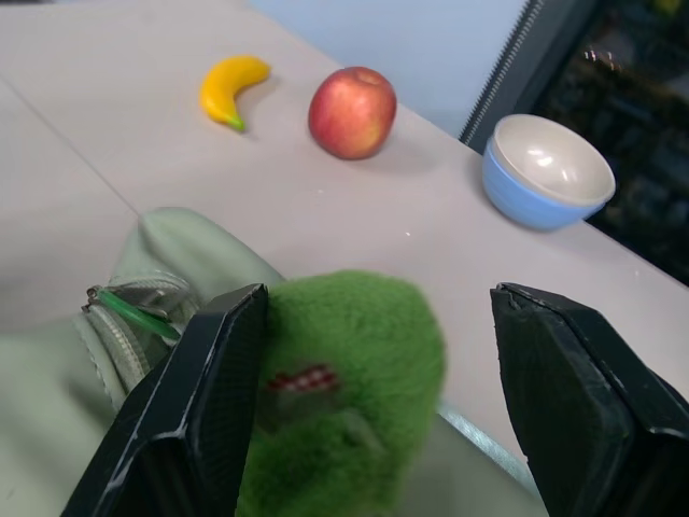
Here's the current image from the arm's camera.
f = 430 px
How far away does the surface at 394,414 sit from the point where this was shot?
Estimated at 0.095 m.
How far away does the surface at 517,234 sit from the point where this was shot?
Estimated at 0.441 m.
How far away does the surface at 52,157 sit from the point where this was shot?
Estimated at 0.351 m.
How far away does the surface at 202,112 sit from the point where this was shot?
Estimated at 0.447 m.
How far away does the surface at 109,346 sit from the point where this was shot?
Estimated at 0.106 m.
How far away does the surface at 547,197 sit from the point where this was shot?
Estimated at 0.393 m.
